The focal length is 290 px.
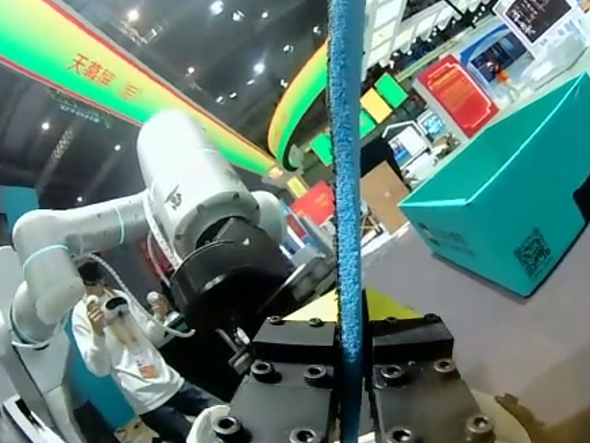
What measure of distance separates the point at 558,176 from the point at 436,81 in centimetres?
755.0

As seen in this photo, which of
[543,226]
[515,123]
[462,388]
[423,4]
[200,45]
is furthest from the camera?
[423,4]

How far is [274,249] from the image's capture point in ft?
0.80

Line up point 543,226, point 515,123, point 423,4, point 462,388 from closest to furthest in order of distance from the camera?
point 462,388 → point 543,226 → point 515,123 → point 423,4

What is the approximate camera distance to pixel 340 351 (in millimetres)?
83

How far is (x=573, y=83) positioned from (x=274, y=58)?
7.67 m

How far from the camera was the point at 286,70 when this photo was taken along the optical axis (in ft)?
23.62

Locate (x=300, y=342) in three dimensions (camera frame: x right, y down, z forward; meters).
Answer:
(0.000, 0.035, 0.079)

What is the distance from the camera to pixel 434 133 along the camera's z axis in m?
6.62

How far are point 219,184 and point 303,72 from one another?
7.94 meters

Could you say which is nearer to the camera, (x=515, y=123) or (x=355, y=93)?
(x=355, y=93)

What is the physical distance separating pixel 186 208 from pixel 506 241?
308mm

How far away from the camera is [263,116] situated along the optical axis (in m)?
8.08

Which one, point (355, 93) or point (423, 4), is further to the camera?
point (423, 4)

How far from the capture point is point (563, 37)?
284.7cm

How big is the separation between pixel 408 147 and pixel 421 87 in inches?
66.83

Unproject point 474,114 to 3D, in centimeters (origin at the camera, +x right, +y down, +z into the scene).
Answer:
(438.5, -262.6, 571.1)

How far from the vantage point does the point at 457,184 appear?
569 millimetres

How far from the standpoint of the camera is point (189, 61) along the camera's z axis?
216.52 inches

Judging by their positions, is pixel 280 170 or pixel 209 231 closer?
pixel 209 231

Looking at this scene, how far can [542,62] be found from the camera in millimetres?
3410

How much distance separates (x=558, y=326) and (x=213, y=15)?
6.71 m

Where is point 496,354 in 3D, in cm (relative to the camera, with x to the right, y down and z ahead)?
(18.8, 14.2, 21.0)
